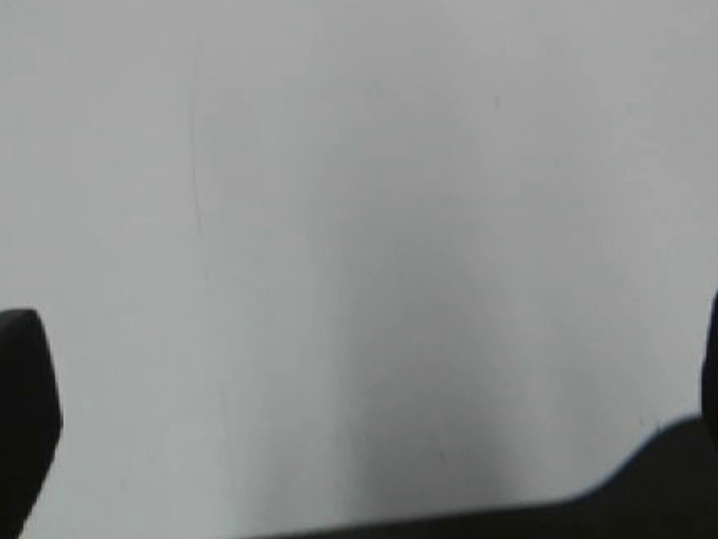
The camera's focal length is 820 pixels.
The estimated depth of point 5,146 from the camera is 335 millimeters.
The estimated depth of point 101,324 from the camera is 323 millimeters.
Seen from the camera, point 256,177 lies at a depth of 328 millimeters.
Checking point 586,382 against point 259,94, the one with less depth is point 586,382.
Relative to the camera, point 364,414 sits at a depth of 296 millimeters.
A string stretched from point 586,382 to point 101,324 would measure 181 millimeters.
